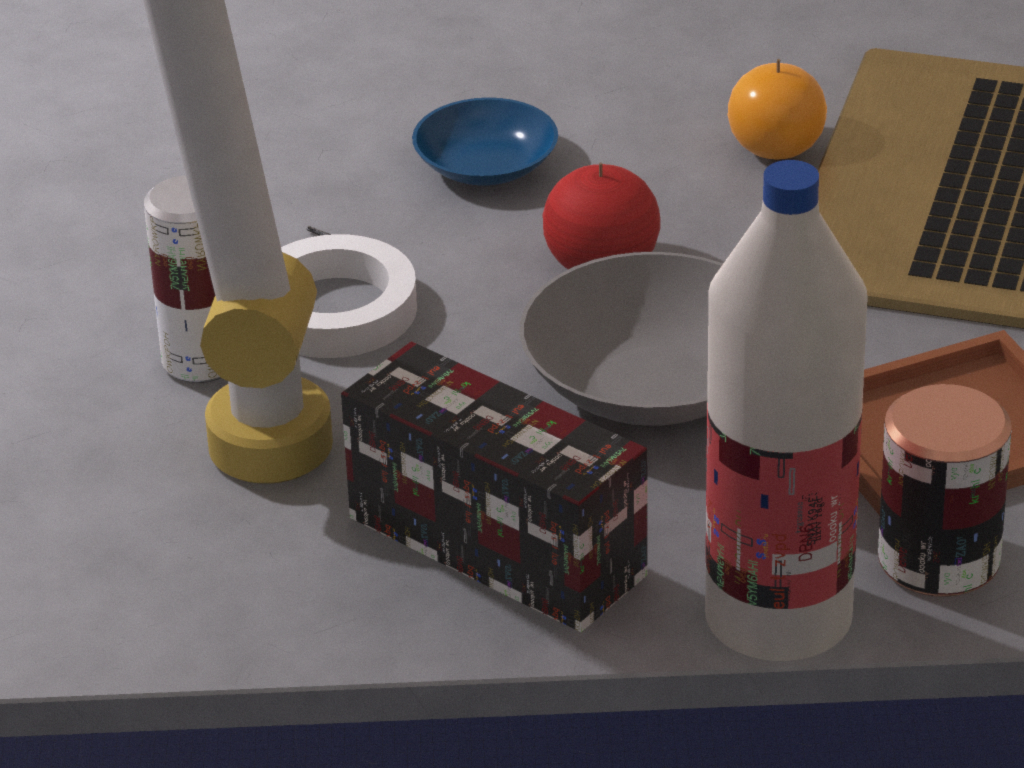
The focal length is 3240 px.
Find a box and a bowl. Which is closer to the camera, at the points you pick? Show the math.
Box: pixel (497, 484), depth ≈ 191.0 cm
Bowl: pixel (485, 140), depth ≈ 236.4 cm
Depths: 191.0 < 236.4
Closer to the camera: box
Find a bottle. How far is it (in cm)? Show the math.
Position in the image: (784, 429)
Edge pixels: (707, 409), (861, 411)
Size in the image = √((861 − 707)² + (411 − 409)²) = 154 px
True size ≈ 8.6 cm
Distance = focal length × true size ÷ size in the image = 3240 × 8.6 ÷ 154 = 180.9 cm
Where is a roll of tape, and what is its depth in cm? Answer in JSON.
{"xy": [369, 318], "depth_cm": 215.4}
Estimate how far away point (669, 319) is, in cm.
216.4
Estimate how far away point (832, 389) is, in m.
1.795
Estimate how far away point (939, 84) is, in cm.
239.4
